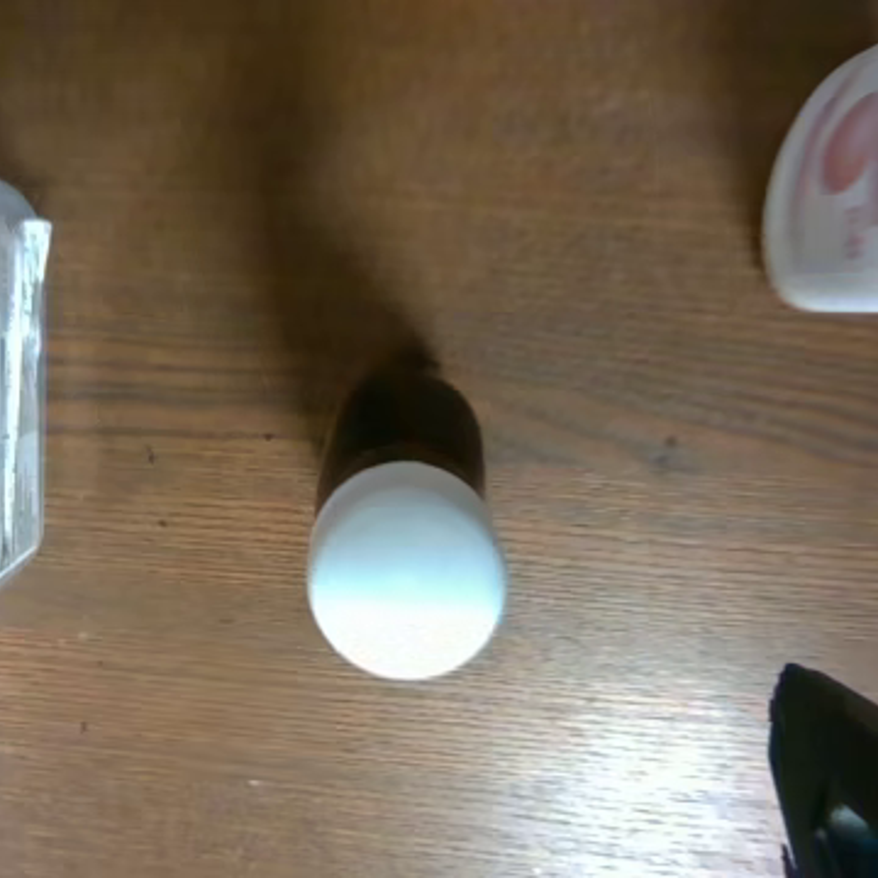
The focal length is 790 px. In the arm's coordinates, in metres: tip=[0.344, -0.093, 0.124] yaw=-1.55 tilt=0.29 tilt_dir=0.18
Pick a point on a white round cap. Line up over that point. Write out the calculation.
White round cap: at (410, 576)
Going straight down, the gripper lands at: (335, 653)
Error right in the picture ≈ 0.010 m
Error up in the picture ≈ 0.013 m
Picture right, in the arm's axes = (cos(yaw), sin(yaw)) = (cos(-1.55), sin(-1.55)) = (0.021, -1.000)
Picture up, in the arm's axes = (-sin(yaw), cos(yaw)) = (1.000, 0.021)
Move = error right · picture right + error up · picture up = 0.010 · (0.021, -1.000) + 0.013 · (1.000, 0.021) = (0.013, -0.010) m
Goal = tip + move = (0.344, -0.093) + (0.013, -0.010) = (0.357, -0.103) m
Length of the move = √(0.013² + (-0.010)²) = 0.016 m
Lined up before moving (within 0.02 m)? 0.016 < 0.02, so yes
